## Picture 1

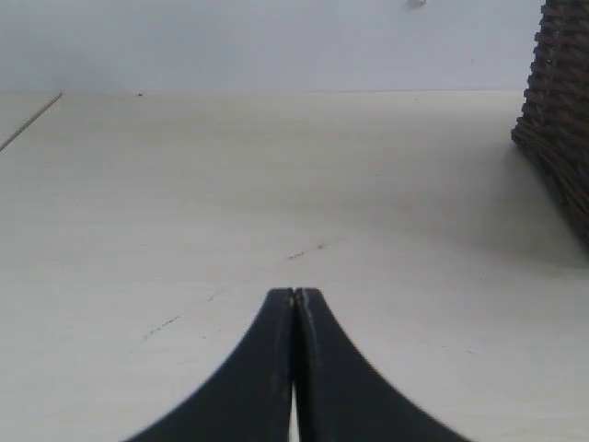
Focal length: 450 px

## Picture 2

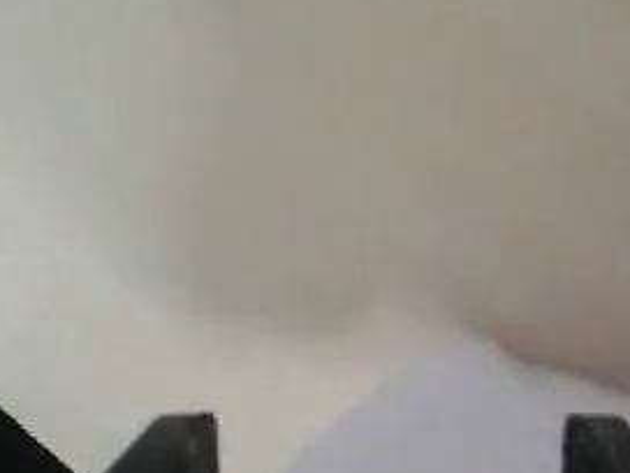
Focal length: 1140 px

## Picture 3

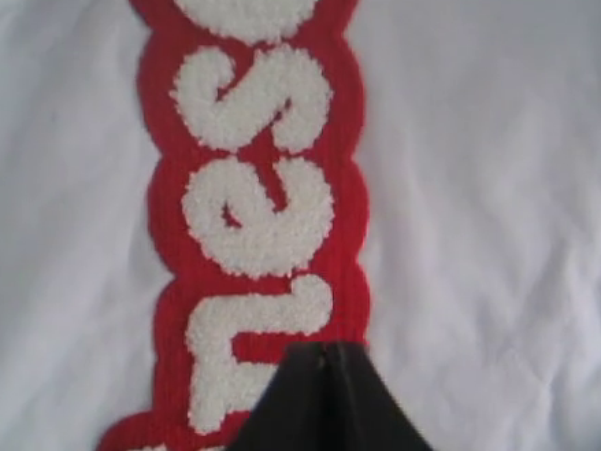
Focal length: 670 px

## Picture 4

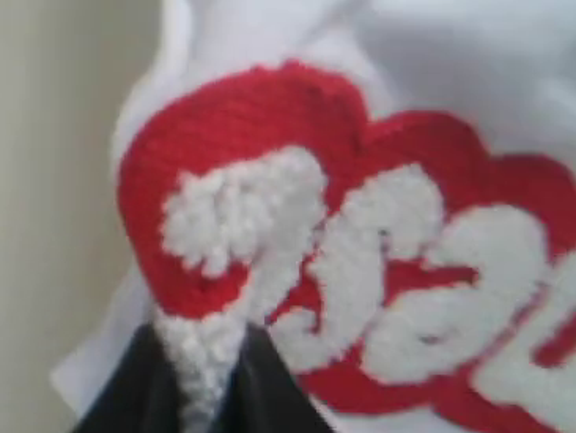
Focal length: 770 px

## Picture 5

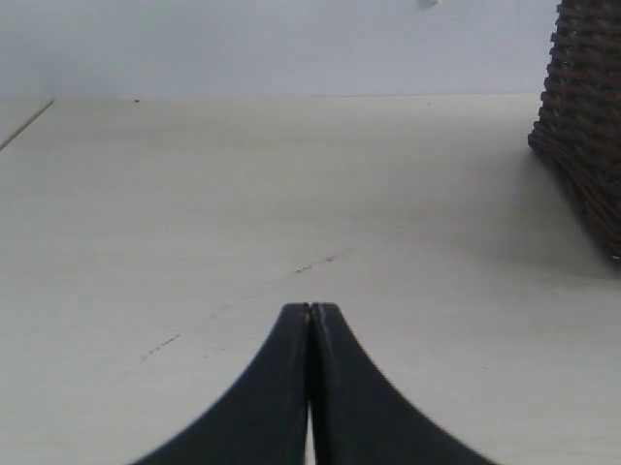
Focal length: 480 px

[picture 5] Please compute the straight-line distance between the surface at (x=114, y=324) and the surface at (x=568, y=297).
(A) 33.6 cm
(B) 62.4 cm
(A)
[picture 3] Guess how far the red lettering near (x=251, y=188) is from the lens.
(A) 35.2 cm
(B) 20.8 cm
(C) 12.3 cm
(B)
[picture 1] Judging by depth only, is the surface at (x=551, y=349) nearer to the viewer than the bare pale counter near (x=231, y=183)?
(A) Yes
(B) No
(A)
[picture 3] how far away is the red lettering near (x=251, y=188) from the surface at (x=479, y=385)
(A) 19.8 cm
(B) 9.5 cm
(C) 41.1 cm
(B)
